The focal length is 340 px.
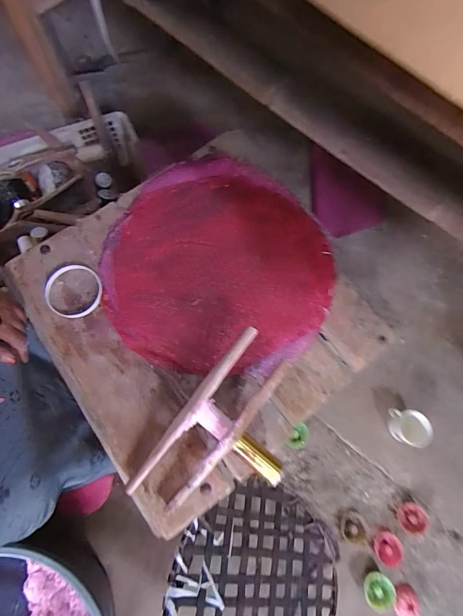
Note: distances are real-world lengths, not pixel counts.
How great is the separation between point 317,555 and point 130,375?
23.63 inches

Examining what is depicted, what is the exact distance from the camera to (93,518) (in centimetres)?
78.0

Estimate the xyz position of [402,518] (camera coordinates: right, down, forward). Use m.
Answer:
(0.401, 0.494, 0.807)

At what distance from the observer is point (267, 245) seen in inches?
24.71

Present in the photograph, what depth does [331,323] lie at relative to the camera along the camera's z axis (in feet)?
1.95

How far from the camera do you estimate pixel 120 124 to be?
34.61 inches

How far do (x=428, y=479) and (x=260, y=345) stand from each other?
1.998 ft

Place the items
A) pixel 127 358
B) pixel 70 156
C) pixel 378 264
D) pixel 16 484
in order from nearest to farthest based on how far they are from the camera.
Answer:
pixel 16 484 < pixel 127 358 < pixel 70 156 < pixel 378 264

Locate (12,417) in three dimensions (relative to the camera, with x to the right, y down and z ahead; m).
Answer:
(-0.283, 0.141, 0.449)

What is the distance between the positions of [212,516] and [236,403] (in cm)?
28.7

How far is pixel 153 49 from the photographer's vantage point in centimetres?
112.5

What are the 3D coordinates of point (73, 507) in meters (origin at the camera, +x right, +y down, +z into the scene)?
(-0.327, 0.413, 0.718)

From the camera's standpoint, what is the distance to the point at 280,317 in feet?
1.91

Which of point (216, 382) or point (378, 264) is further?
point (378, 264)

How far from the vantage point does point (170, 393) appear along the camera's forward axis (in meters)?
0.55

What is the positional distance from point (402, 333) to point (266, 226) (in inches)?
21.62

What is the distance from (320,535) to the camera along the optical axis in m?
0.78

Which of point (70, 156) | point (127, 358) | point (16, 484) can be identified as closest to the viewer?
point (16, 484)

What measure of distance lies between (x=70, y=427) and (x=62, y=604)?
412 millimetres

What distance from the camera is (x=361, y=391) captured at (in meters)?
0.87

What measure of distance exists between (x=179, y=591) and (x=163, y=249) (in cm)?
58.9

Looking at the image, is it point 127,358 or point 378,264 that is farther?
point 378,264

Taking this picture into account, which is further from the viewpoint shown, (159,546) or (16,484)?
(159,546)
